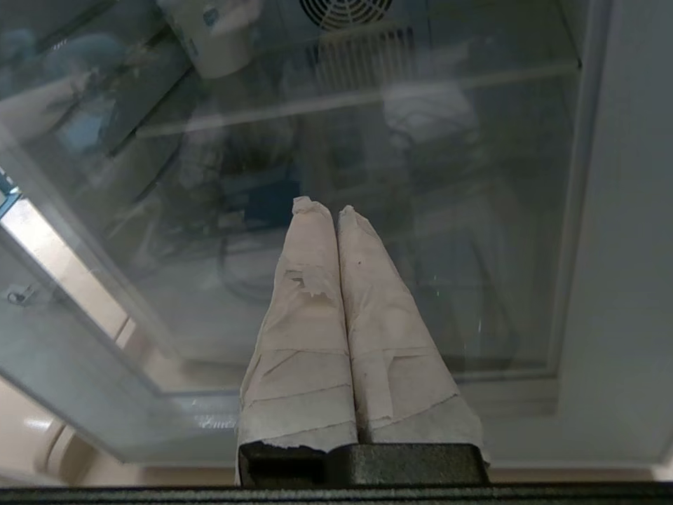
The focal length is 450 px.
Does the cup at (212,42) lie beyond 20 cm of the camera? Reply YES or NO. YES
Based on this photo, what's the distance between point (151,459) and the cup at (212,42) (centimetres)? About 34.3 cm.
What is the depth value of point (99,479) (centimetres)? Looks like 36.7 cm.
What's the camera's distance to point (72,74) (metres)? Its depth is about 0.300 m.
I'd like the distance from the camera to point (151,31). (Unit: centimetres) Point (151,31) sits about 36.6 cm away.
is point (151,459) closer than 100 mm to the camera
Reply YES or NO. NO
